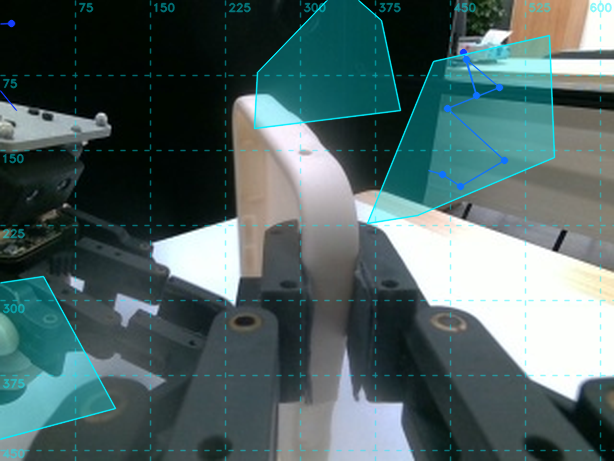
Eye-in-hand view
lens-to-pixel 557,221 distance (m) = 1.45
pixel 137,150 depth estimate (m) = 1.23
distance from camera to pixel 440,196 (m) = 1.80
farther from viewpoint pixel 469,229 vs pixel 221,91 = pixel 221,91
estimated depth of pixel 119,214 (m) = 1.25
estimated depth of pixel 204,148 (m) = 1.37
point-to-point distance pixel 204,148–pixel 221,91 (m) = 0.20
